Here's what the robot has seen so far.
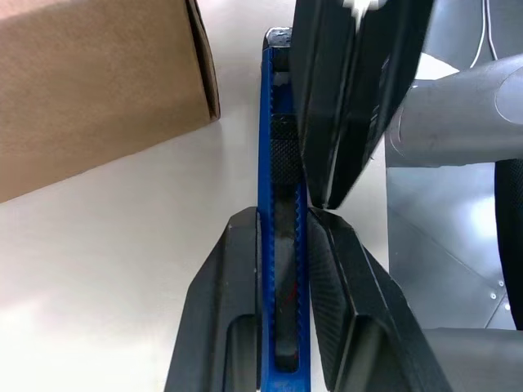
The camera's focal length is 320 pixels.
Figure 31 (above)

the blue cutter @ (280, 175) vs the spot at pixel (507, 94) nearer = blue cutter @ (280, 175)
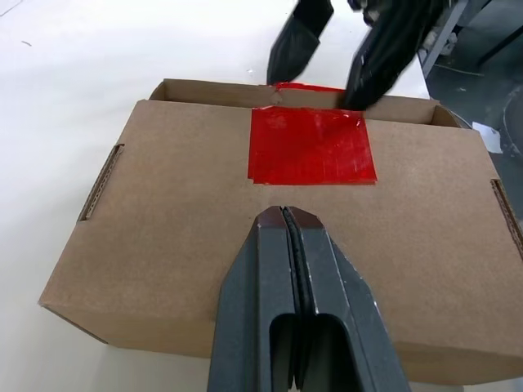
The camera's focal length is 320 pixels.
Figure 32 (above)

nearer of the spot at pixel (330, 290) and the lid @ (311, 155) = spot at pixel (330, 290)
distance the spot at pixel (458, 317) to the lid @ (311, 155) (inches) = 2.8
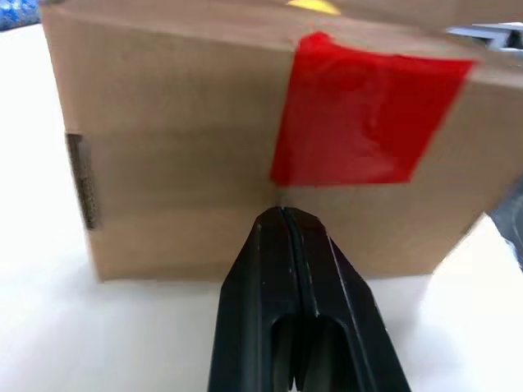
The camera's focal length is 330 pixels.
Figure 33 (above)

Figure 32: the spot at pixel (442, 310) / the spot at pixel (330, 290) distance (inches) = 1.9
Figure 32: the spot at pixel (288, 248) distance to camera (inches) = 2.7
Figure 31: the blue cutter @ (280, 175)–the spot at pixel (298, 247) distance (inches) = 0.9
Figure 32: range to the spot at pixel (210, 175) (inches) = 4.6
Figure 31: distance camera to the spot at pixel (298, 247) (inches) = 3.6
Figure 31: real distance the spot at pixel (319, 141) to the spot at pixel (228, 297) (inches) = 1.7
